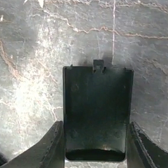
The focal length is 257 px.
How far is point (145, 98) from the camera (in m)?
0.153
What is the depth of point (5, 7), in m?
0.150
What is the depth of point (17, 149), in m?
0.173
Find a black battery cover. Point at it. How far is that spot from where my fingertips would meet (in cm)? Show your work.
Where the fingertips would meet: at (97, 126), depth ≈ 15.0 cm
Black battery cover: at (97, 110), depth ≈ 14.3 cm
Forward = object depth − fingertip depth = 14.3 − 15.0 = -0.7 cm
Right of the fingertips ≈ 0.0 cm
Down from the fingertips ≈ -1.0 cm
Distance = √(forward² + right² + down²) = √((-0.7)² + 0.0² + (-1.0)²) = 1.2 cm
